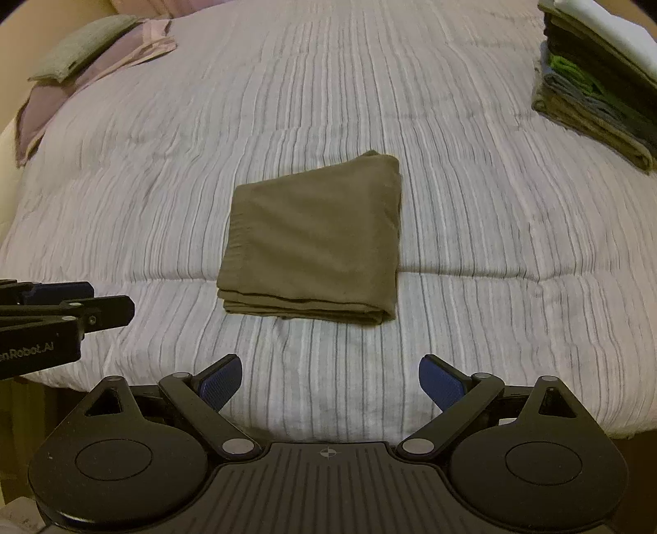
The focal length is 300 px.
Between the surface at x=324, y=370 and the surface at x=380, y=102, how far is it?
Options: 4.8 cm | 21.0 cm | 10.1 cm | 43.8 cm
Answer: 43.8 cm
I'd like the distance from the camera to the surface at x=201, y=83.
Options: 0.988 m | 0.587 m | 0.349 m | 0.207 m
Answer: 0.587 m
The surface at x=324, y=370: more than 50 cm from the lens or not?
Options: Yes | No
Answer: No
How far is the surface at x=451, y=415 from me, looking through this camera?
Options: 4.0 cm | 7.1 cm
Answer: 7.1 cm
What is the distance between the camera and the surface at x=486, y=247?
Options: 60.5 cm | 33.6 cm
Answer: 33.6 cm
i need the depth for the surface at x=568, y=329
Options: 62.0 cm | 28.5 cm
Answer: 28.5 cm
